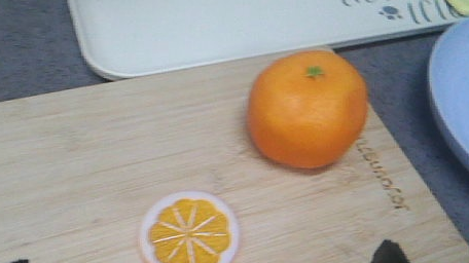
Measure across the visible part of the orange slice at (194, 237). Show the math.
True span ≈ 5.6 cm
Edge pixels: (139, 237), (239, 237)
Span in pixels = 239 - 139 = 100 px
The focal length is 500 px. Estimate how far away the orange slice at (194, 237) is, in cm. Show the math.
Depth = focal length × true span / span in pixels = 500 × 5.6 / 100 = 28.0 cm
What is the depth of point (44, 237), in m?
0.276
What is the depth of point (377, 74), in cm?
40.6
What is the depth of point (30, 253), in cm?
27.0
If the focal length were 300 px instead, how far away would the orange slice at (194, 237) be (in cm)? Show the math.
Depth = focal length × true span / span in pixels = 300 × 5.6 / 100 = 16.8 cm
